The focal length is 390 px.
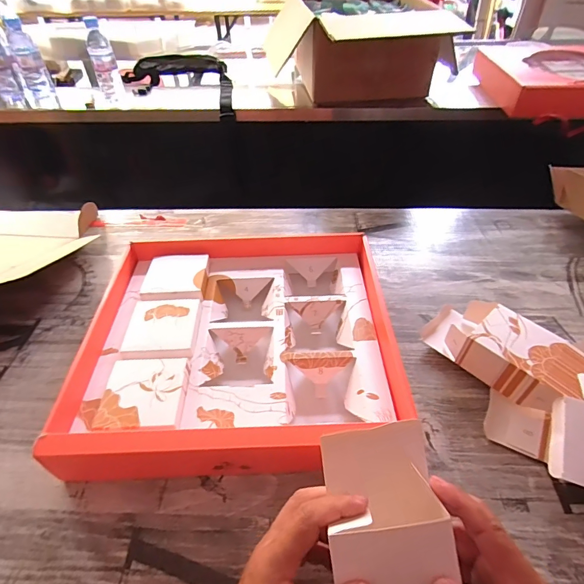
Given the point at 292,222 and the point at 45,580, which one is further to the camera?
the point at 292,222

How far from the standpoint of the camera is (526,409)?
454mm

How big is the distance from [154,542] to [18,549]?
0.130 metres

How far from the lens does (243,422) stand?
416 mm

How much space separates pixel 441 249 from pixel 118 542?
2.003 ft

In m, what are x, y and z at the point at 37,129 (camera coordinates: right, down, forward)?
(-1.169, -0.747, 1.787)

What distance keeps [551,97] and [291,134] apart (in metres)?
1.325

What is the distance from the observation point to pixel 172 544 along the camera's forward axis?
371mm

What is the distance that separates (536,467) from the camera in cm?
41.0

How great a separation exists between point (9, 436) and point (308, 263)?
445 millimetres

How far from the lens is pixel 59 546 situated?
0.372 m

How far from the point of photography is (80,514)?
15.40 inches

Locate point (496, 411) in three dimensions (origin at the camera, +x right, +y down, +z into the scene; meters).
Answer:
(0.237, 0.138, 0.451)

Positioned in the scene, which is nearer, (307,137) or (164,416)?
(164,416)

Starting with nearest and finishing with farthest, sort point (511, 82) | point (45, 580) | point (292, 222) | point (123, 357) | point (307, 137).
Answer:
point (45, 580)
point (123, 357)
point (292, 222)
point (511, 82)
point (307, 137)

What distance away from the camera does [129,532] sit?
0.378 m

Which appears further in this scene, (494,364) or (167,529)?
(494,364)

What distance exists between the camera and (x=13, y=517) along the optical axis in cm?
39.0

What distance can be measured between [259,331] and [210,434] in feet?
0.502

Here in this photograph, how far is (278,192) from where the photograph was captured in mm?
2165

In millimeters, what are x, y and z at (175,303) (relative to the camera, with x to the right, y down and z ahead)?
(-157, 16, 527)

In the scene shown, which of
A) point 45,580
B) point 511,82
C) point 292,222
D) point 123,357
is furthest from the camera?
point 511,82

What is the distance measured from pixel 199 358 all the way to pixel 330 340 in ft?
0.585
